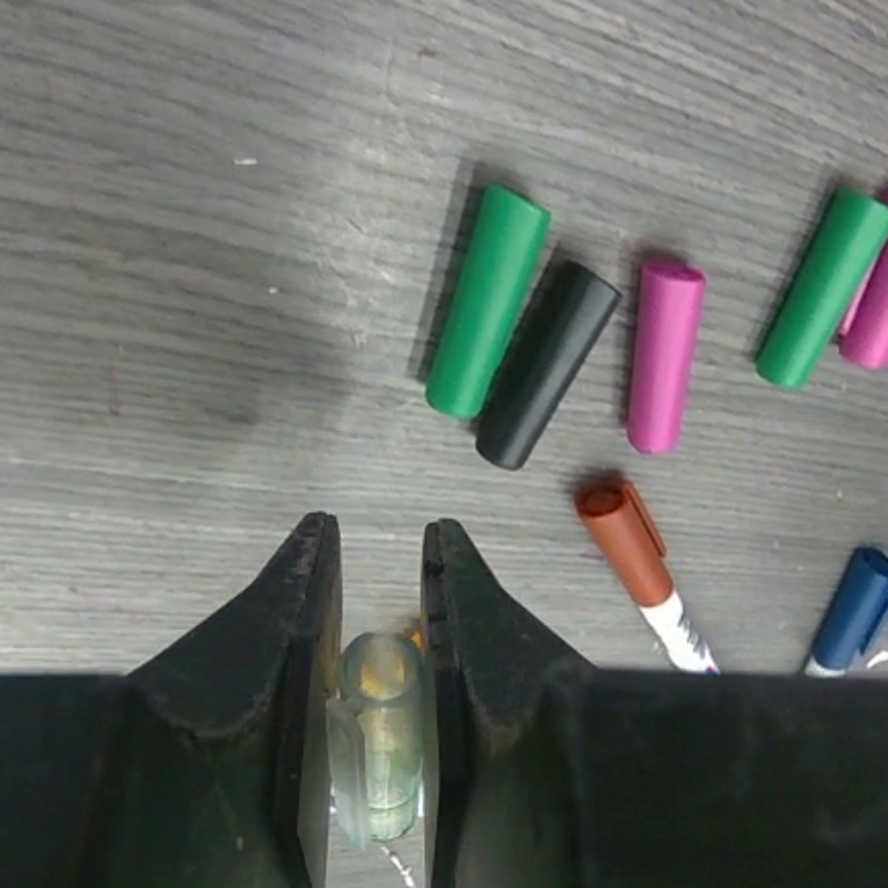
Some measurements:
Measured only along the gripper's pointing direction, how far away from the fingertips is the blue-capped pen? (in centimeters) No need to be exact.
4 centimeters

aligned with the magenta cap at (673,286) within 4 centimeters?
no

How much do the fingers need to go left or right to get in line with the blue-capped pen? (in centimeters) No need to be exact.
14 centimeters to the right

